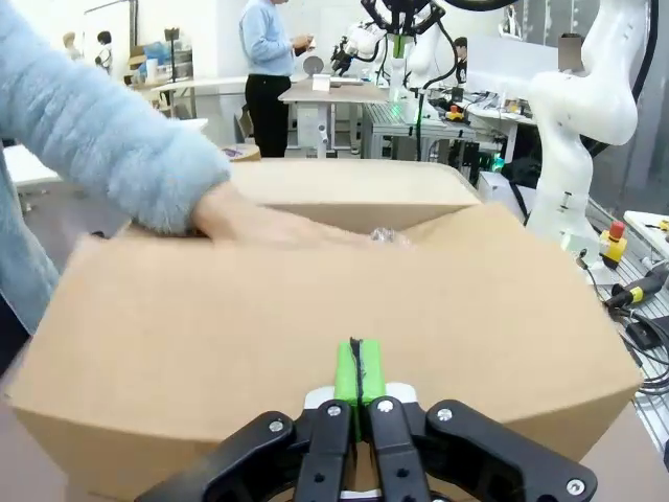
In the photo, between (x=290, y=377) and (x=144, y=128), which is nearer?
(x=290, y=377)

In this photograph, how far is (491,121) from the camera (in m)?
2.096

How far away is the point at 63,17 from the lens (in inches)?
123.20

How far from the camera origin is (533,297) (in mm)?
221

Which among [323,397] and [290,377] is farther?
[290,377]

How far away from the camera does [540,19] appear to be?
311.2 cm

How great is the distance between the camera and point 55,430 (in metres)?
0.136

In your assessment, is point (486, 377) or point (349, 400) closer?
point (349, 400)

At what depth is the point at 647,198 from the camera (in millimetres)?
2262

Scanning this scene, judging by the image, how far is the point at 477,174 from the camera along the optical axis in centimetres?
213.5

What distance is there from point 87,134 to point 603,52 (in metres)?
0.752

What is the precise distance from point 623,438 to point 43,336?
1.402 feet

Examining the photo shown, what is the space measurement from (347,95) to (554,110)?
1664 mm

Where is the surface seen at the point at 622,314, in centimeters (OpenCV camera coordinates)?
(54.4, 11.0, 55.4)

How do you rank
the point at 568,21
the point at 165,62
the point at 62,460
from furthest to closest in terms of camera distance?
the point at 165,62 > the point at 568,21 > the point at 62,460

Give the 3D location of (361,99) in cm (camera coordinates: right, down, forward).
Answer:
(16.3, -86.8, 199.2)

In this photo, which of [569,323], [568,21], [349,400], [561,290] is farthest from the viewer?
[568,21]

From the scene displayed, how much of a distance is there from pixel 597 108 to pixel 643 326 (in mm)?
401

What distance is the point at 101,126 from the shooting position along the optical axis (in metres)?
0.280

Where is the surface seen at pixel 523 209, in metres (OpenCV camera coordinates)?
(1.074, -0.256, 1.932)

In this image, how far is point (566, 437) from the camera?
0.167 m

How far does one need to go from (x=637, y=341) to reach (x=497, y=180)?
1.629 meters

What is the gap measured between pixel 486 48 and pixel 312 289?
2.315 meters
